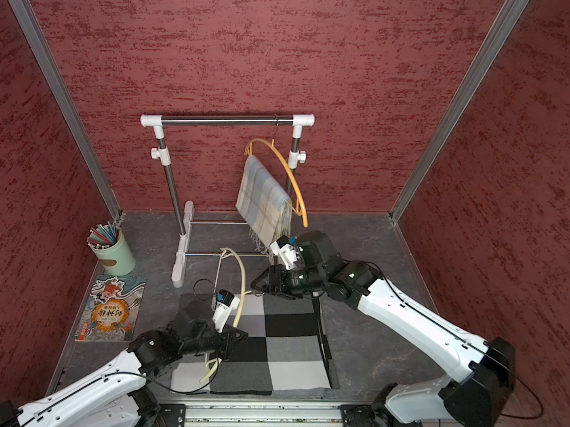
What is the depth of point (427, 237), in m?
1.07
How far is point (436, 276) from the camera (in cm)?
101.9
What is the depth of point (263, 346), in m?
0.87
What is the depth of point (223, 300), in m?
0.67
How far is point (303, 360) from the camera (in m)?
0.85
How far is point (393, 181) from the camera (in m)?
1.15
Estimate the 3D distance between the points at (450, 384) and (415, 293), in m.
0.56
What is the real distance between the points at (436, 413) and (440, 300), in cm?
57.4
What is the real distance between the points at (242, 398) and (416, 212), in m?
0.94
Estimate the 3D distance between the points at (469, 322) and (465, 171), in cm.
45.7
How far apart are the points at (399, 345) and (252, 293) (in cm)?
51.3
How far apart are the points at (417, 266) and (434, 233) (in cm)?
16.3
